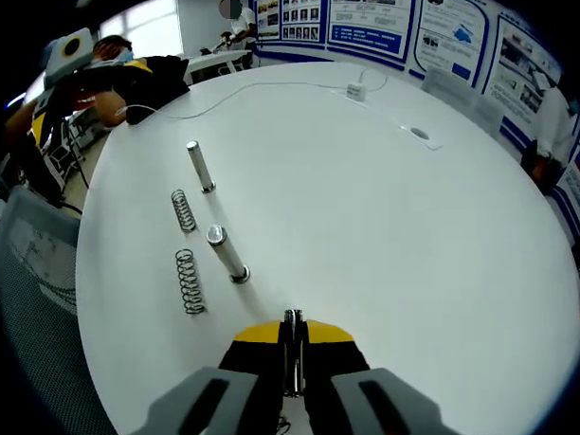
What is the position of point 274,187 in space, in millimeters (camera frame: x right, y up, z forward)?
(-16, 31, 204)

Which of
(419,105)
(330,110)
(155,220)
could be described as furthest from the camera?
(419,105)

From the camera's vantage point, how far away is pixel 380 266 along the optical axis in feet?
0.488

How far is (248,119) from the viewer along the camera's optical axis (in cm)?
30.6

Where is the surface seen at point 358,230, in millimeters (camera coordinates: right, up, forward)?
(61, -11, 170)

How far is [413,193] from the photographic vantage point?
7.88 inches

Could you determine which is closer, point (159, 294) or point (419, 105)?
point (159, 294)

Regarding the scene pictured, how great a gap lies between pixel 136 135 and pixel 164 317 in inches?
16.97

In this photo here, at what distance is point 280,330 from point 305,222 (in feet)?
0.343

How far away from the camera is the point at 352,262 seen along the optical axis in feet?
0.497

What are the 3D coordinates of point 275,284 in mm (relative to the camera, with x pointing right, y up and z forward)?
(-11, -50, 142)

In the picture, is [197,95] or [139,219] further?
[197,95]

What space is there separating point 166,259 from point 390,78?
102.2cm

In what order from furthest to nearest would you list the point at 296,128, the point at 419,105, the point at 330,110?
the point at 419,105
the point at 330,110
the point at 296,128

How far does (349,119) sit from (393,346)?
33.2 cm

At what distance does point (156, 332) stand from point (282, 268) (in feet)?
0.390

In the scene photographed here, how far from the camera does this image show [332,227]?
0.566ft

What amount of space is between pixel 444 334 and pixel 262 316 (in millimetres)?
150

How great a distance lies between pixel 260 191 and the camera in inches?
7.87

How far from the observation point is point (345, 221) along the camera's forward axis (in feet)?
0.580

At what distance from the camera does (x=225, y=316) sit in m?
0.127

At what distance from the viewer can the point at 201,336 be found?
0.116m

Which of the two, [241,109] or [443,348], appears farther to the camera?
[241,109]
